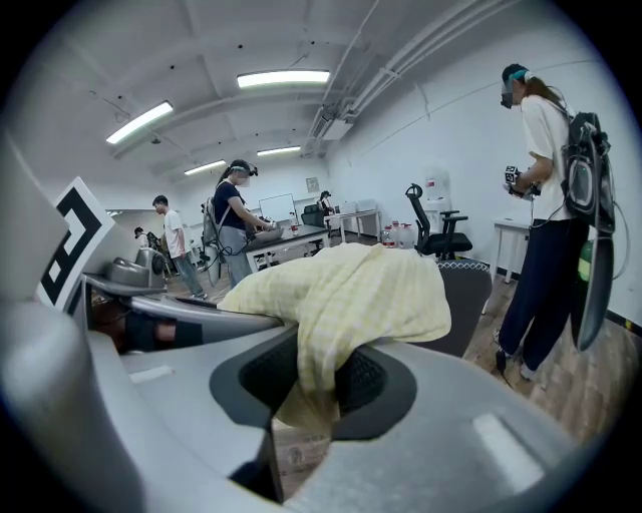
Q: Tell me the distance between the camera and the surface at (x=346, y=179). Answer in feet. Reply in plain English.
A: About 13.2 ft from the camera.
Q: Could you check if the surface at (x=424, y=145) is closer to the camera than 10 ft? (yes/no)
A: Yes.
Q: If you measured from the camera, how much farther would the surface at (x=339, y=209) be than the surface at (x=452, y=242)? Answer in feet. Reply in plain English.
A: The gap is 6.0 ft.
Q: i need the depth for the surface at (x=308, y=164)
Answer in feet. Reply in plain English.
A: Looks like 15.7 ft.
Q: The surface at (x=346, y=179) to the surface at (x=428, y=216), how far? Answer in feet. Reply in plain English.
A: Just about 9.4 ft.
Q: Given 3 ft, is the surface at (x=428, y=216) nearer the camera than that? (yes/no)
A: No.
